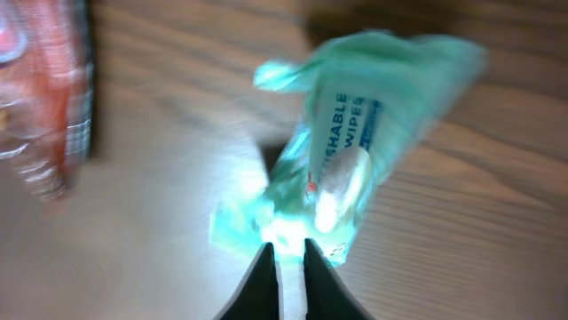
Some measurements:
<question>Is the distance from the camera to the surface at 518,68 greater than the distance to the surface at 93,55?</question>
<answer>No</answer>
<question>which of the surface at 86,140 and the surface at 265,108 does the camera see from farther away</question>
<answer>The surface at 86,140</answer>
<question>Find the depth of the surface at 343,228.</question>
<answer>12.8 cm</answer>
